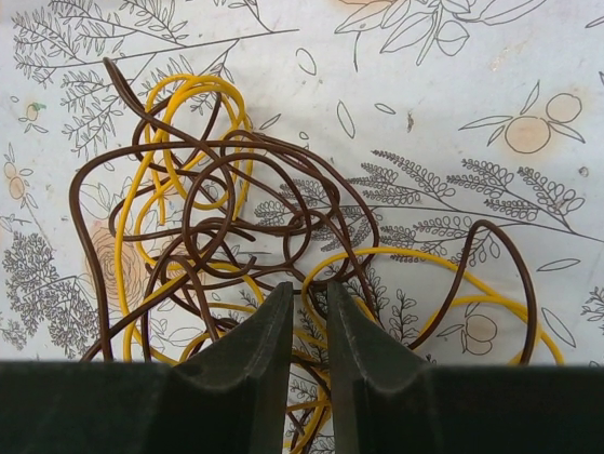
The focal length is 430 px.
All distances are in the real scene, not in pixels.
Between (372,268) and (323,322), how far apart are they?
30 millimetres

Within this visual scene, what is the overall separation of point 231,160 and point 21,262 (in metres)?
0.17

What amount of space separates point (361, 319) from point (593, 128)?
0.266 feet

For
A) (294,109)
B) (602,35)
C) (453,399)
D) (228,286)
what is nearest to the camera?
(453,399)

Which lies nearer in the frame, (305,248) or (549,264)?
(549,264)

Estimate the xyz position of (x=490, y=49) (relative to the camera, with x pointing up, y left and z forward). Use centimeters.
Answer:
(5.1, -5.4, 12.1)

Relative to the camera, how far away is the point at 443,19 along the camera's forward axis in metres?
0.12

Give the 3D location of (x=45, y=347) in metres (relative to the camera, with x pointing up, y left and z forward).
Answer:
(-0.067, 0.141, 0.234)

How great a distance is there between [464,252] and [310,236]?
0.05 meters

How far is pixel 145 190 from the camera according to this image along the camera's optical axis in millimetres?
181

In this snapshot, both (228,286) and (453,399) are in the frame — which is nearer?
(453,399)

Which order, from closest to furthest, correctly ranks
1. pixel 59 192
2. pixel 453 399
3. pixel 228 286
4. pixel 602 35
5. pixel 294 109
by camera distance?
pixel 453 399
pixel 602 35
pixel 294 109
pixel 228 286
pixel 59 192

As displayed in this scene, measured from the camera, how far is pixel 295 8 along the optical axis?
0.14m

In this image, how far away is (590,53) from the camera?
110 millimetres

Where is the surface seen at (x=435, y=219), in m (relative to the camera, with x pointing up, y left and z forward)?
(0.002, -0.042, 0.133)

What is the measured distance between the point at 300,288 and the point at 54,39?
16.3cm

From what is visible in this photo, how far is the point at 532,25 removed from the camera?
115 mm

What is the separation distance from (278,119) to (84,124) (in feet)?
0.33

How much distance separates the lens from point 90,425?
0.102 feet

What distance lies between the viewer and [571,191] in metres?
0.12

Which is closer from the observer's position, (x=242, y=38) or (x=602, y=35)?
(x=602, y=35)

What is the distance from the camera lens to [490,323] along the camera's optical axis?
130mm

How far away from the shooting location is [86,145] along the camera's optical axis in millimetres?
198
